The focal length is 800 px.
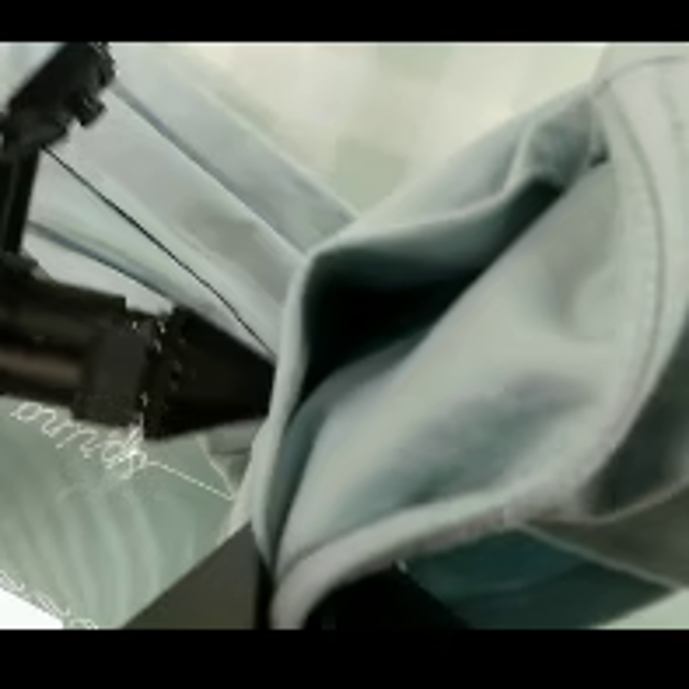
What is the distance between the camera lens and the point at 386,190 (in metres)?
0.452

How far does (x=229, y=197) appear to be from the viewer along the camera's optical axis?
472mm

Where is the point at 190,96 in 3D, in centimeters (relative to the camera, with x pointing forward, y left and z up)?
(47.7, 9.1, 14.7)

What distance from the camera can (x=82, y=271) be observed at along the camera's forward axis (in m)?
0.493

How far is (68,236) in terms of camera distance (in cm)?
49.6

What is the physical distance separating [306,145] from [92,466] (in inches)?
9.39

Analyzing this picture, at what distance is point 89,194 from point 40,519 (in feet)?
0.693

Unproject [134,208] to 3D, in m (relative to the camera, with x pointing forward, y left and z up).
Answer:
(0.486, 0.128, 0.084)

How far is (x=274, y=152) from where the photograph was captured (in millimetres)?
466

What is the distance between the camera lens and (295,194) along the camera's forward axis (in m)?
0.464

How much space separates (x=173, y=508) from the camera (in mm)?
482

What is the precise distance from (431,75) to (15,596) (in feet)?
1.346

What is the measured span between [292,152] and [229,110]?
47 mm

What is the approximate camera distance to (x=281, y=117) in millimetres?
464

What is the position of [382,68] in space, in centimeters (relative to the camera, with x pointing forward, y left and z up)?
(44.9, -2.1, 15.1)

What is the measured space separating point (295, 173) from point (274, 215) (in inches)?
1.04

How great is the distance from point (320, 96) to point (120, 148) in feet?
0.421

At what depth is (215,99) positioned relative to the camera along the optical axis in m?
0.474
